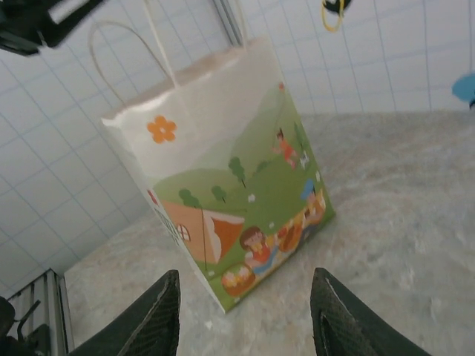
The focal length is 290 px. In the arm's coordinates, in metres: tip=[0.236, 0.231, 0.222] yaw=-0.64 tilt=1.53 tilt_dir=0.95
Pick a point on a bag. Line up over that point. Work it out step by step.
Bag: at (213, 144)
Going straight down, the gripper lands: below the image
Error right in the image ≈ -0.044 m
Error up in the image ≈ 0.207 m
Image right, in the arm's axes = (cos(yaw), sin(yaw)) = (cos(-0.64), sin(-0.64)) = (0.802, -0.597)
Image up, in the arm's axes = (-sin(yaw), cos(yaw)) = (0.597, 0.802)
Move = error right × image right + error up × image up = -0.044 × (0.802, -0.597) + 0.207 × (0.597, 0.802) = (0.088, 0.192) m
Goal = tip + move = (0.236, 0.231) + (0.088, 0.192) = (0.324, 0.423) m
Distance to move = √(0.088² + 0.192²) = 0.211 m
Lined up already (within 0.02 m)? 0.211 ≥ 0.02, so no
